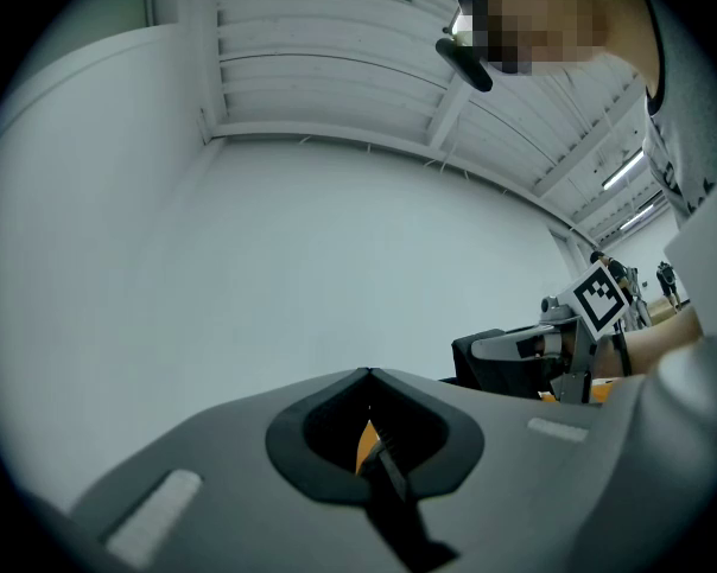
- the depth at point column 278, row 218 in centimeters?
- 88.9cm
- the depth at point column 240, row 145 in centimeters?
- 108.5cm
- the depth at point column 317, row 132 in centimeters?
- 110.6cm
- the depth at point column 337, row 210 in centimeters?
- 99.7cm
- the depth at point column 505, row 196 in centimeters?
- 162.4cm
